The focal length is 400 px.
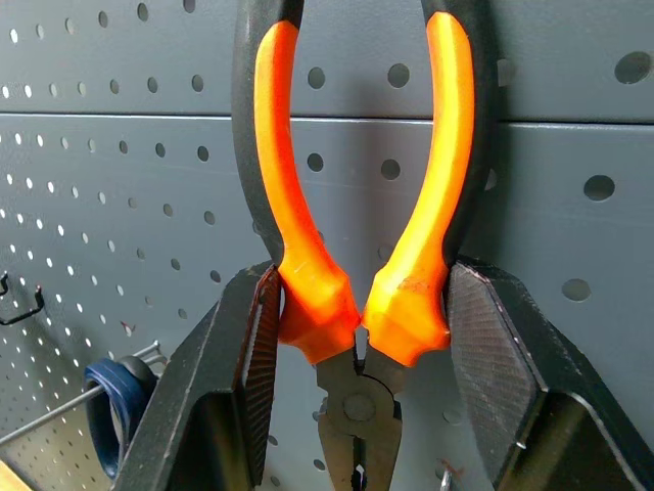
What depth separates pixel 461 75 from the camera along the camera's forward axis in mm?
78

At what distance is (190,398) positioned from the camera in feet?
0.192

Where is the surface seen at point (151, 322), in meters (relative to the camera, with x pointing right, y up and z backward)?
(-0.091, -0.042, -0.213)

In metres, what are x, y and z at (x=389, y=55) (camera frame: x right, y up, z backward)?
(0.019, 0.054, -0.114)

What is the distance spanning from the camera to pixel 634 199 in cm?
9.7

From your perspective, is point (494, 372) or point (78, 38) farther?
point (78, 38)

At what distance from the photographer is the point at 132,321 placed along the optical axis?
22.3cm

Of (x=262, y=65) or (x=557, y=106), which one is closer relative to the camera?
(x=262, y=65)

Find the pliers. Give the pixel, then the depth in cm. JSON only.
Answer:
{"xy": [318, 291], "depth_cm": 8.7}

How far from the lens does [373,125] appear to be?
0.404ft

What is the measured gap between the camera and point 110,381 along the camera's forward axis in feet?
0.575

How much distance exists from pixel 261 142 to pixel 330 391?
0.060 metres

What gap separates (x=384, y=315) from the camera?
0.087 metres

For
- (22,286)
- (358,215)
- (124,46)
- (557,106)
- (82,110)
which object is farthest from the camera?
(22,286)

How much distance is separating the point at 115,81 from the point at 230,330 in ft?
0.501

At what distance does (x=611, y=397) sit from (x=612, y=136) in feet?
0.211

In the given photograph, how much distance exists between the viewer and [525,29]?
94mm

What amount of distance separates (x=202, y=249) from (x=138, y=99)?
0.225 ft
